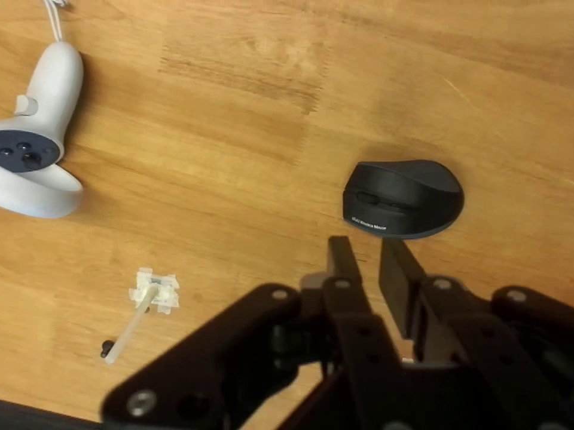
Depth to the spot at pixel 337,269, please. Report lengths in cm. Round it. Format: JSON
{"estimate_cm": 14}

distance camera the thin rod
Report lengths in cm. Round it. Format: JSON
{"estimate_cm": 38}

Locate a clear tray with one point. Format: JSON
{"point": null}

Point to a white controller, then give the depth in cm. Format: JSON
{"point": [33, 125], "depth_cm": 35}

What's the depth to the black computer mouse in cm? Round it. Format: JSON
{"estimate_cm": 36}

